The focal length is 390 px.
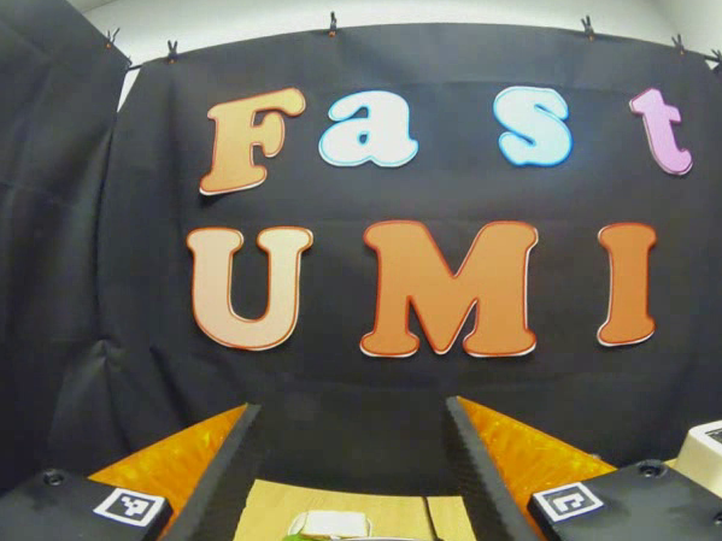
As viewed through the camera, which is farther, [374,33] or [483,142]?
[374,33]

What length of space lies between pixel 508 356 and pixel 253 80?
1092mm

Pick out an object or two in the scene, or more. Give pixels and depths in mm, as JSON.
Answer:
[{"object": "desk", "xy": [264, 511], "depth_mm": 598}]

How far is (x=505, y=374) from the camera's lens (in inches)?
27.99

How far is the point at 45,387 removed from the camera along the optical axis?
59.9 centimetres

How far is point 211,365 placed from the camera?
0.82m

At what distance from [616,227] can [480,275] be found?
0.34 m

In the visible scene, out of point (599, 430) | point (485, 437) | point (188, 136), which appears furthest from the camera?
point (188, 136)

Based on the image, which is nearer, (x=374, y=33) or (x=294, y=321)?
(x=294, y=321)

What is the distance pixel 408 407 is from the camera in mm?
733

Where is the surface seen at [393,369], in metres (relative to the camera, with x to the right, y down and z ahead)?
(0.066, 0.225, 0.746)

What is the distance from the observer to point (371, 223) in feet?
2.67

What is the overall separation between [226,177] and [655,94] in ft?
4.02

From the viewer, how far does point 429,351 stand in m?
0.74

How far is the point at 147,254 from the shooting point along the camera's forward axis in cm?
88.9

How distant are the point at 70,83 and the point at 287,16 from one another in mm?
1794

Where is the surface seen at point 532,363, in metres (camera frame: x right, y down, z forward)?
(0.343, 0.218, 0.705)

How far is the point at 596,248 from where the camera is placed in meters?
0.71
